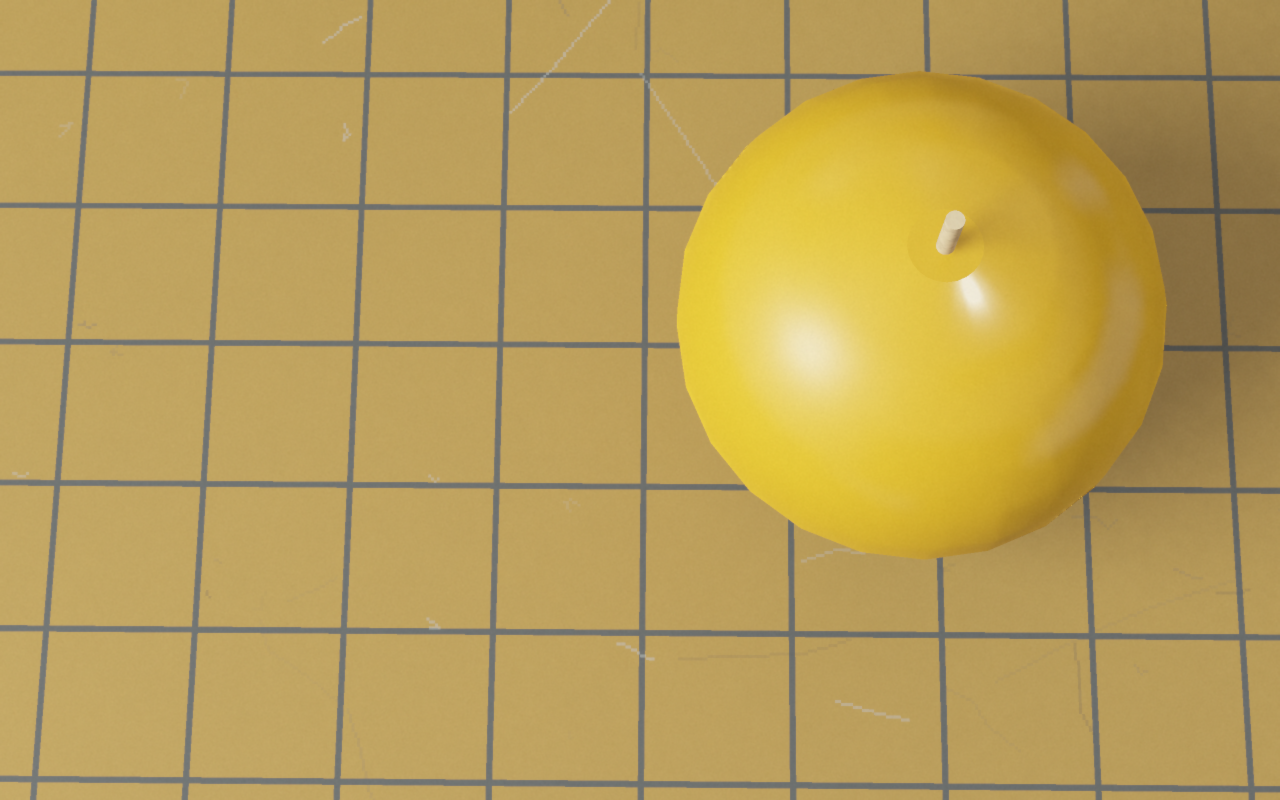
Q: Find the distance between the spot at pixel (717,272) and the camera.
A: 0.304 meters
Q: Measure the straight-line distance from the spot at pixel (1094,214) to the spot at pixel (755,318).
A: 0.047 meters
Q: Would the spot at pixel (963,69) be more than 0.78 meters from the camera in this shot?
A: no
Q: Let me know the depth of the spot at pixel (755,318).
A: 0.298 meters
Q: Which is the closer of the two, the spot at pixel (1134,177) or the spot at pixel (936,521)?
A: the spot at pixel (936,521)
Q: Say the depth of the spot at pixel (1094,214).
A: 0.297 meters
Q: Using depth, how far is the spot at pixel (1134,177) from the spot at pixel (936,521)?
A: 0.089 meters
